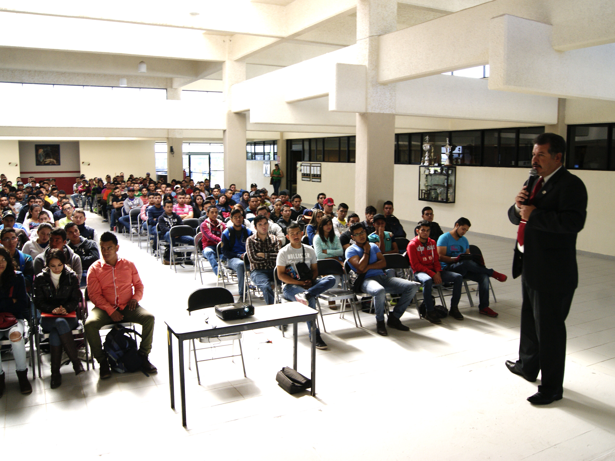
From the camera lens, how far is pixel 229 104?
15.2 metres

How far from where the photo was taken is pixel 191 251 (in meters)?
9.27

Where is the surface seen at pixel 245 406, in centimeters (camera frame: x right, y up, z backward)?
(-51, -146, -420)

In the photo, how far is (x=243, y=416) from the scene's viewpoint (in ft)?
13.2

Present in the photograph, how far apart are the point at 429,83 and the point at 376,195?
2207 mm

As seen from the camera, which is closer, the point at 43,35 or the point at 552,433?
the point at 552,433

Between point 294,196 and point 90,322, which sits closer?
point 90,322

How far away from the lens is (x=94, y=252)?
21.2ft

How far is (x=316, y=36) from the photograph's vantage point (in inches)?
492

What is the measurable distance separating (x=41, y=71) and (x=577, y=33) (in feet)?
60.4

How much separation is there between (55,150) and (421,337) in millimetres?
23860

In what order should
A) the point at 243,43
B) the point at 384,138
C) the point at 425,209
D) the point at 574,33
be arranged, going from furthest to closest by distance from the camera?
the point at 243,43 > the point at 384,138 > the point at 425,209 > the point at 574,33

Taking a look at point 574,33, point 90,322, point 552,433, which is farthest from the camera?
point 574,33

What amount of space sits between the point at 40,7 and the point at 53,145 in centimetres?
1721

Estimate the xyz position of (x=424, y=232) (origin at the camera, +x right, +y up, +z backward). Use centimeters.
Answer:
(152, -3, -661)

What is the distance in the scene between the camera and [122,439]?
12.0 ft

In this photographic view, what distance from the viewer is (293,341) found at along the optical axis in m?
5.09

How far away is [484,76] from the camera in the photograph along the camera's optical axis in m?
12.6

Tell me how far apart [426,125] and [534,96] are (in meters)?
3.03

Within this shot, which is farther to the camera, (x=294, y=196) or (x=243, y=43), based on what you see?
(x=243, y=43)

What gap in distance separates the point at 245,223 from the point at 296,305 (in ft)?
13.9

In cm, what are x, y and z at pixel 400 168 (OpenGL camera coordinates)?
(291, 196, -1603)

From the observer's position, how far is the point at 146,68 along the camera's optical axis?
1732 cm
